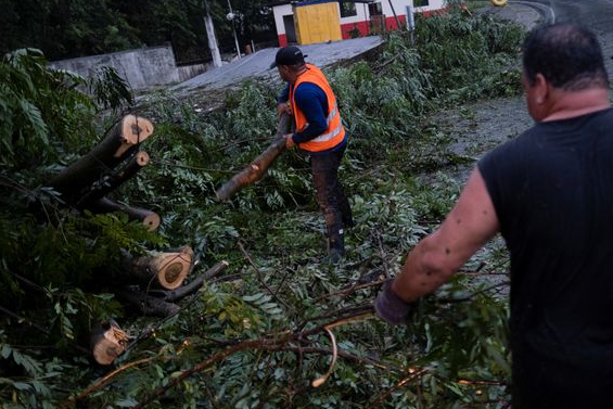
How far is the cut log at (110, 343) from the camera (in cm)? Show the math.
Edges: (123, 329), (94, 361)
Real size ≈ 24.0 cm
Size in the image = √((123 − 94)² + (361 − 329)²) = 43 px
Focal length ≈ 630 px
Depth = focal length × real size ÷ size in the image = 630 × 24.0 ÷ 43 = 351.6 cm
